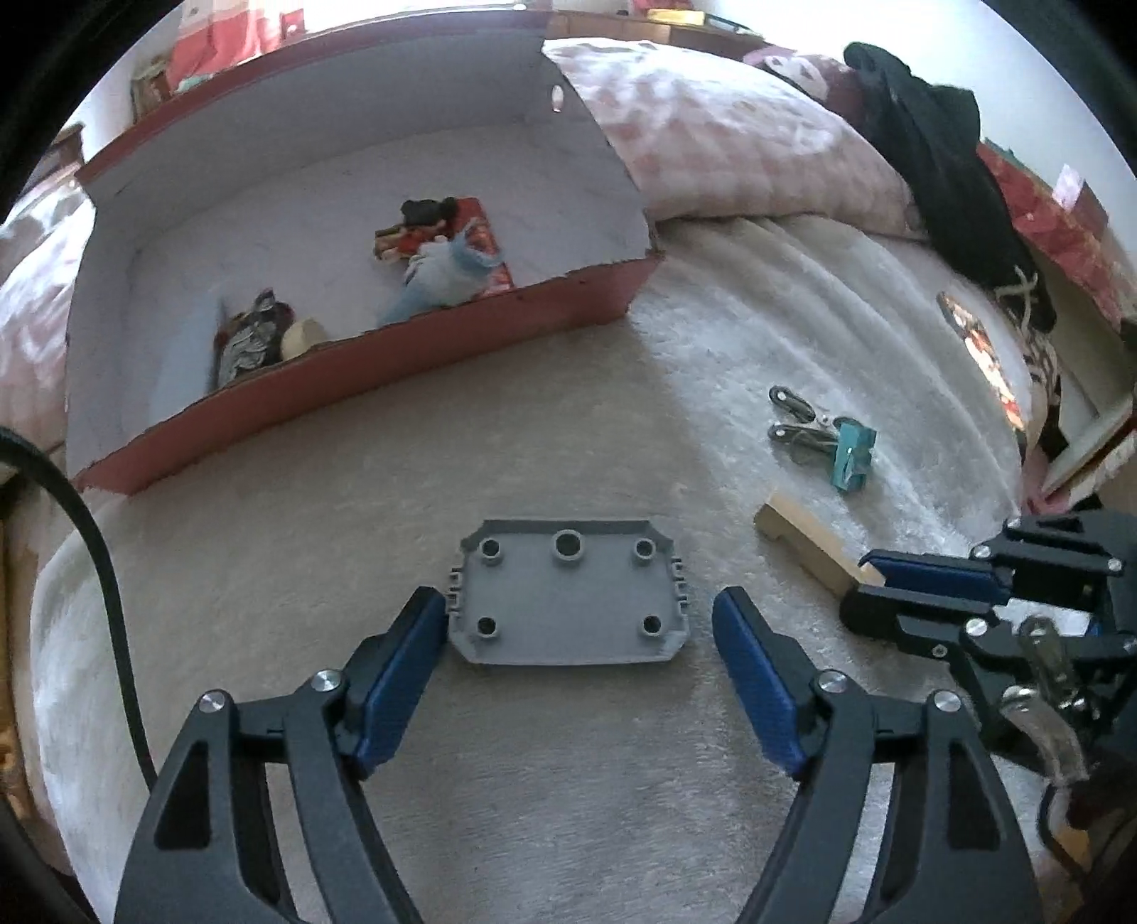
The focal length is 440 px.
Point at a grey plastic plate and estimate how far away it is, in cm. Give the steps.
Position in the image: (539, 591)
Edges: (450, 592), (685, 592)
Size in pixels = 685 − 450 = 235 px
Actual size ≈ 6.6 cm
Depth = focal length × actual size / size in pixels = 440 × 6.6 / 235 = 12.4 cm
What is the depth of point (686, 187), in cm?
23.3
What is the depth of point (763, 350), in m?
0.196
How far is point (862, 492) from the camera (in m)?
0.154
